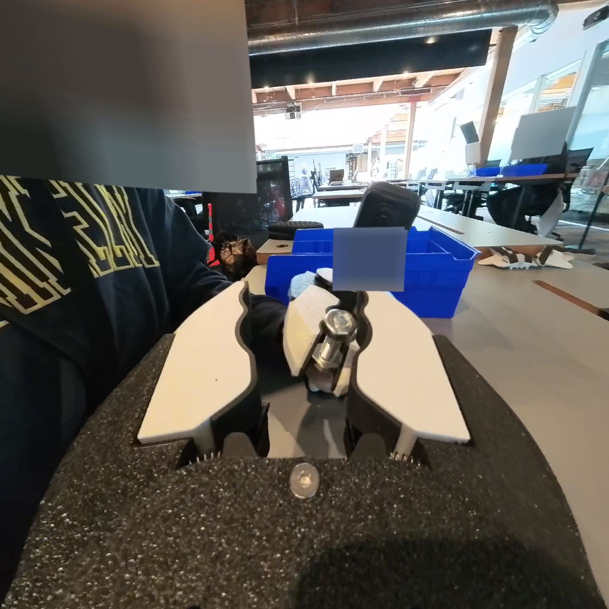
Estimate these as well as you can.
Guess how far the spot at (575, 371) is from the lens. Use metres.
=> 0.271
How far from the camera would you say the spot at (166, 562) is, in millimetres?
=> 39
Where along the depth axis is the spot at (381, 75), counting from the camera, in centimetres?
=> 411.0
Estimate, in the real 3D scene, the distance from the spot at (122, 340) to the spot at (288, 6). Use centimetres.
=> 524.5
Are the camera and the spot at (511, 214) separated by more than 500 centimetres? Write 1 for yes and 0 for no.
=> 0
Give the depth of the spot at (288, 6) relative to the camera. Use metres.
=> 3.490
